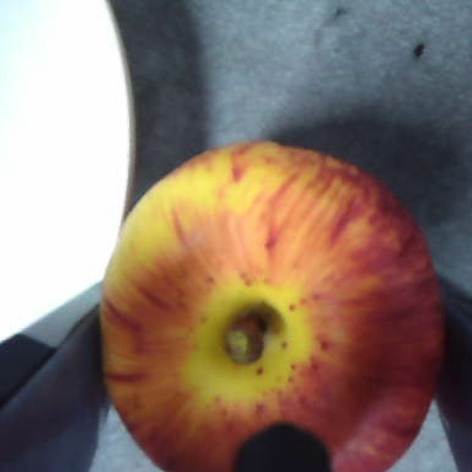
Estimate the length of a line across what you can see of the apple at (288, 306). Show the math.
Real size ≈ 6.4 cm
Opposite edges: (101, 306), (440, 306)
Apparent size = 440 - 101 = 339 px
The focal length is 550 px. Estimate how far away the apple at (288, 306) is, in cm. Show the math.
Distance from the camera = focal length × real size / apparent size = 550 × 6.4 / 339 = 10.4 cm
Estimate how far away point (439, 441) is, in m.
0.153
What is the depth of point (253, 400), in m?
0.099
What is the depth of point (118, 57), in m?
0.140
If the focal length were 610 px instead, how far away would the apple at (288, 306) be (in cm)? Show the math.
Distance from the camera = focal length × real size / apparent size = 610 × 6.4 / 339 = 11.5 cm
